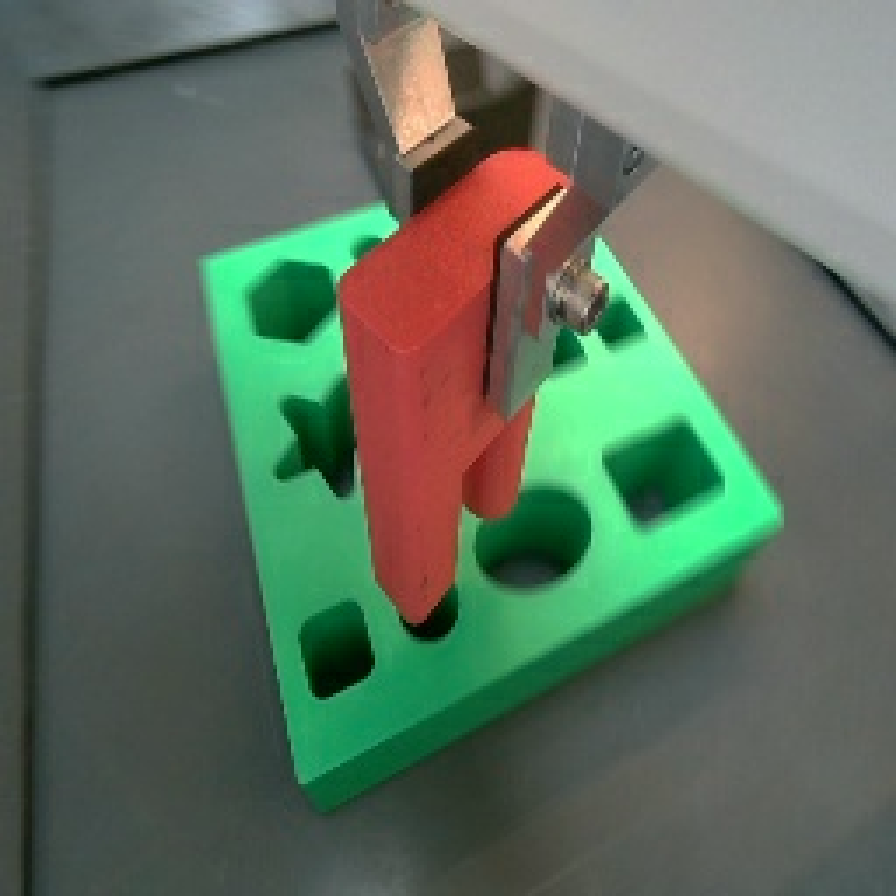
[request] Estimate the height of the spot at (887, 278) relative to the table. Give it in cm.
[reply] 22.6 centimetres.
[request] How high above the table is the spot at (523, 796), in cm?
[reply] 0.0 centimetres.
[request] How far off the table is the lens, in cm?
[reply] 26.2 centimetres.
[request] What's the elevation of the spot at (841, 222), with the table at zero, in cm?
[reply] 22.8 centimetres.
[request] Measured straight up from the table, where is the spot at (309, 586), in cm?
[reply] 4.9 centimetres.
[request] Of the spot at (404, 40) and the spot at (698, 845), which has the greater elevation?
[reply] The spot at (404, 40).
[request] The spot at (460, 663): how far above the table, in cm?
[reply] 4.9 centimetres.
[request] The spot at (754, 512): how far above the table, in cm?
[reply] 4.9 centimetres.
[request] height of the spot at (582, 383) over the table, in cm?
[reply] 4.9 centimetres.
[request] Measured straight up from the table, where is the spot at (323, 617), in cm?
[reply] 4.5 centimetres.
